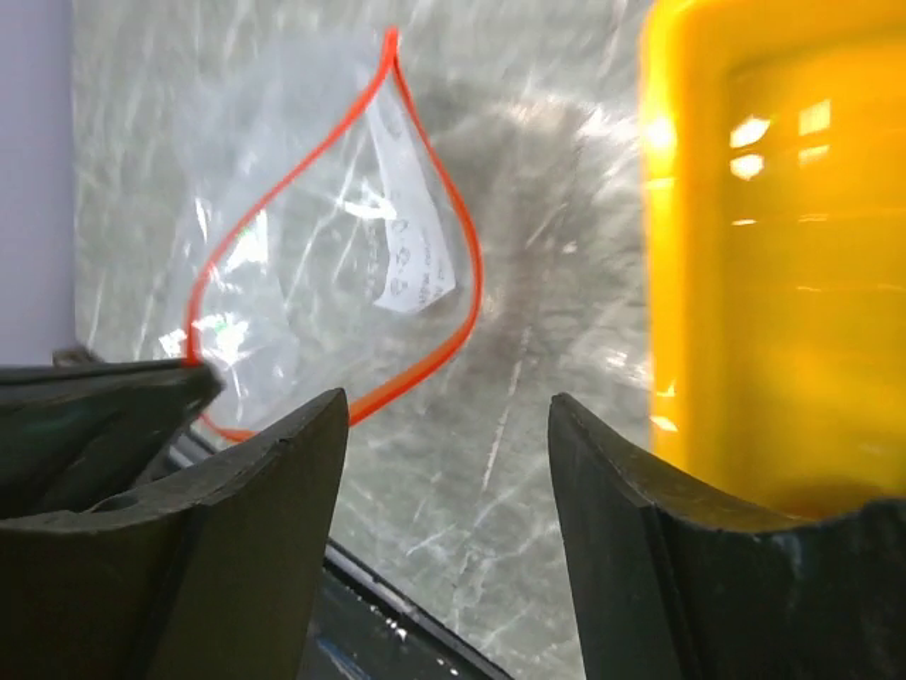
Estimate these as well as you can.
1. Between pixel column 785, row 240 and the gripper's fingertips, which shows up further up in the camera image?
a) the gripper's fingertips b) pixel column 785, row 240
b
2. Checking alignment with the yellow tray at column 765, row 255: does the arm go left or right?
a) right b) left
a
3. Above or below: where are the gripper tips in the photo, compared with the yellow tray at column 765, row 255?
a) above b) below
b
